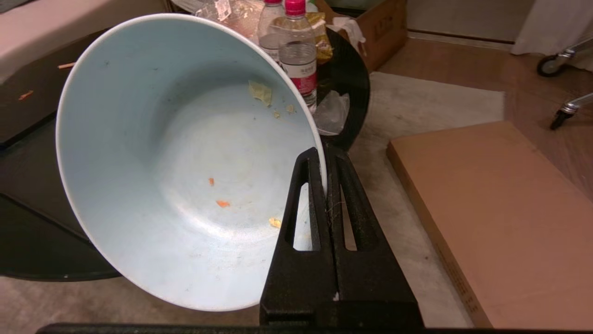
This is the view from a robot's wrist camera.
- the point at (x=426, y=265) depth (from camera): 80 cm.
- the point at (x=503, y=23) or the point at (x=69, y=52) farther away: The point at (x=503, y=23).
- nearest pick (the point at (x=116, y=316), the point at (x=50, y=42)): The point at (x=116, y=316).
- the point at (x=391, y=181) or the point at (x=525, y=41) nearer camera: The point at (x=391, y=181).
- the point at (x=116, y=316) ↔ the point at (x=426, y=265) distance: 83 cm.
